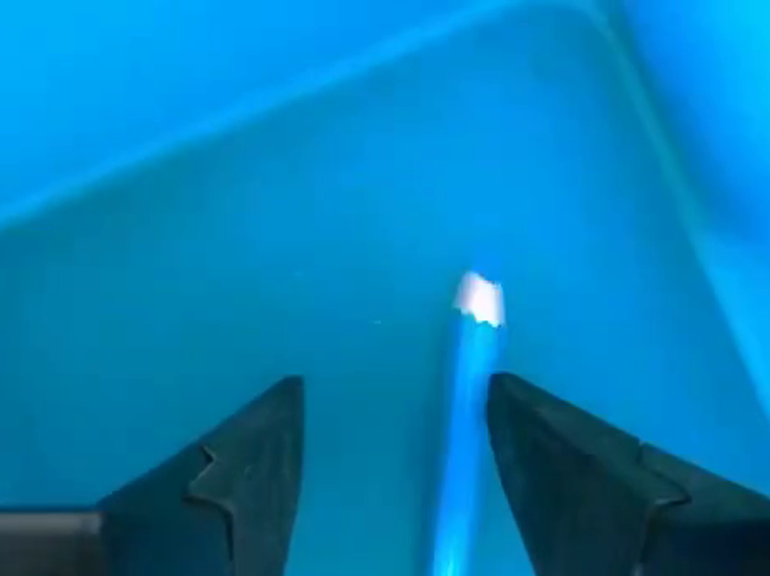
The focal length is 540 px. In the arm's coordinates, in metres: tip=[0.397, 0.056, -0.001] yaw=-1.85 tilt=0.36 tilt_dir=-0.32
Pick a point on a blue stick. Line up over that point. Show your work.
Blue stick: at (463, 436)
Where the gripper would land: (392, 390)
Error right in the image ≈ 0.015 m
Error up in the image ≈ -0.009 m
Image right, in the arm's axes = (cos(yaw), sin(yaw)) = (cos(-1.85), sin(-1.85)) = (-0.276, -0.961)
Image up, in the arm's axes = (-sin(yaw), cos(yaw)) = (0.961, -0.276)
Move = error right * image right + error up * image up = 0.015 * (-0.276, -0.961) + (-0.009) * (0.961, -0.276) = (-0.013, -0.012) m
Goal = tip + move = (0.397, 0.056) + (-0.013, -0.012) = (0.384, 0.044) m
Distance to move = sqrt((-0.013)^2 + (-0.012)^2) = 0.018 m
Already lined up (within 0.02 m)? 0.018 < 0.02, so yes
